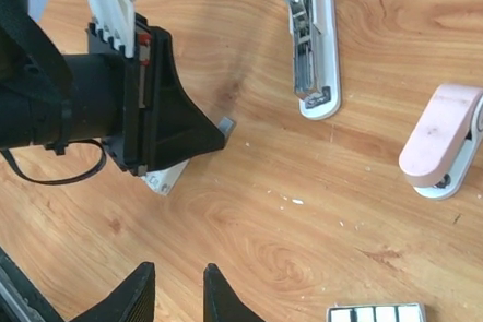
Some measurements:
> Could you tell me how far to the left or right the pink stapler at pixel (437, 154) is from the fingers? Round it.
Best guess: 13cm to the right.
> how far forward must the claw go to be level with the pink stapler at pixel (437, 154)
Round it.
About 10cm, forward only.
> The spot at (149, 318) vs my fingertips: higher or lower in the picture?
The spot at (149, 318) is lower in the picture.
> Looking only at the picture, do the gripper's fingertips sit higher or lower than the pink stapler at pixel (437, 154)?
The gripper's fingertips are lower in the picture.
